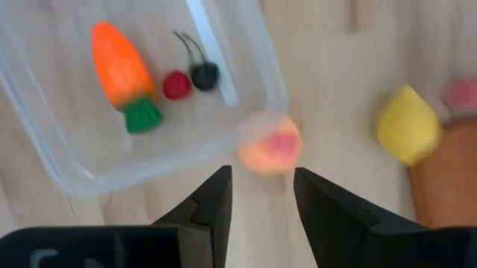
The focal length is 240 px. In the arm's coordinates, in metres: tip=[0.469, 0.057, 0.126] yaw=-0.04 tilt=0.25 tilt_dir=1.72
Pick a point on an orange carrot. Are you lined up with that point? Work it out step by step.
Orange carrot: pixel (124, 77)
Going straight down, the gripper lands at: (256, 150)
Offset right in the image: about -0.099 m
Offset up in the image: about 0.054 m
Image right, in the arm's axes = (cos(yaw), sin(yaw)) = (cos(-0.04), sin(-0.04)) = (0.999, -0.040)
Image up, in the arm's axes = (-sin(yaw), cos(yaw)) = (0.040, 0.999)
Move = offset right * image right + offset up * image up = -0.099 * (0.999, -0.040) + 0.054 * (0.040, 0.999) = (-0.097, 0.058) m
New position = tip + move = (0.469, 0.057) + (-0.097, 0.058) = (0.372, 0.115) m
Length of the move = sqrt((-0.097)^2 + 0.058^2) = 0.113 m
Lined up (within 0.02 m)? 0.113 >= 0.02, so no
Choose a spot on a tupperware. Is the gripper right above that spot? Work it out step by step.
Tupperware: pixel (98, 159)
Going straight down, the gripper lands at: (256, 150)
Offset right in the image: about -0.151 m
Offset up in the image: about -0.018 m
Image right, in the arm's axes = (cos(yaw), sin(yaw)) = (cos(-0.04), sin(-0.04)) = (0.999, -0.040)
Image up, in the arm's axes = (-sin(yaw), cos(yaw)) = (0.040, 0.999)
Move = offset right * image right + offset up * image up = -0.151 * (0.999, -0.040) + (-0.018) * (0.040, 0.999) = (-0.152, -0.012) m
New position = tip + move = (0.469, 0.057) + (-0.152, -0.012) = (0.317, 0.045) m
Length of the move = sqrt((-0.152)^2 + (-0.012)^2) = 0.152 m
Lined up (within 0.02 m)? 0.152 >= 0.02, so no
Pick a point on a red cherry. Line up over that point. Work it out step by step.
Red cherry: pixel (176, 85)
Going straight down, the gripper lands at: (256, 150)
Offset right in the image: about -0.065 m
Offset up in the image: about 0.049 m
Image right, in the arm's axes = (cos(yaw), sin(yaw)) = (cos(-0.04), sin(-0.04)) = (0.999, -0.040)
Image up, in the arm's axes = (-sin(yaw), cos(yaw)) = (0.040, 0.999)
Move = offset right * image right + offset up * image up = -0.065 * (0.999, -0.040) + 0.049 * (0.040, 0.999) = (-0.063, 0.052) m
New position = tip + move = (0.469, 0.057) + (-0.063, 0.052) = (0.406, 0.109) m
Length of the move = sqrt((-0.063)^2 + 0.052^2) = 0.082 m
Lined up to begin with (within 0.02 m)? 0.082 >= 0.02, so no
